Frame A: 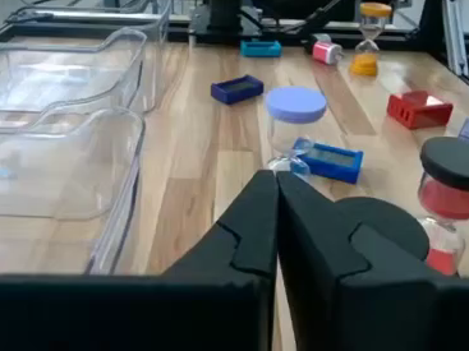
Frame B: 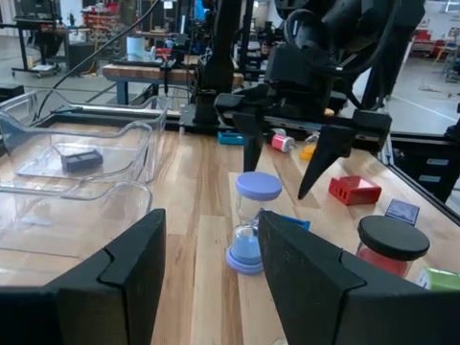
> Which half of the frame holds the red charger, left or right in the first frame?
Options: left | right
right
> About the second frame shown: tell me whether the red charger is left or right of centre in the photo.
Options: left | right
right
